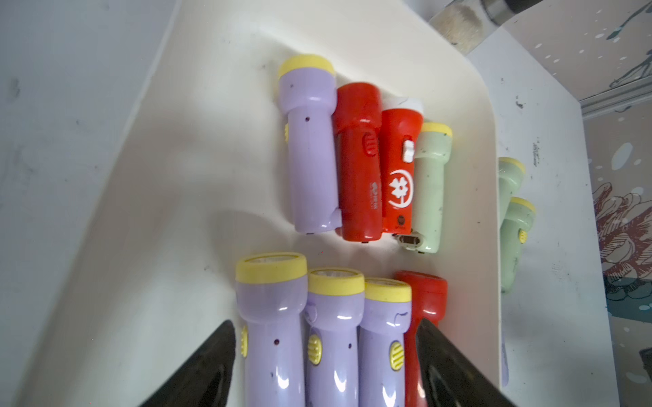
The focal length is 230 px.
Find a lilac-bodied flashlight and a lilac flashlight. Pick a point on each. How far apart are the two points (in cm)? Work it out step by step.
Lilac-bodied flashlight: pixel (306, 74), depth: about 16.2 cm
Lilac flashlight: pixel (336, 286), depth: about 15.0 cm
Offset in the image plane: about 13.8 cm
Depth offset = 16.2 - 15.0 = 1.2 cm
Total distance = sqrt(offset in the image plane^2 + depth offset^2) = sqrt(13.8^2 + 1.2^2) = 13.9 cm
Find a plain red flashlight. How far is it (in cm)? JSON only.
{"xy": [356, 116], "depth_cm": 18.3}
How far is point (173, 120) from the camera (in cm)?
15.4
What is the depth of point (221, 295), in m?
0.155
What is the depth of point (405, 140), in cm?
20.5
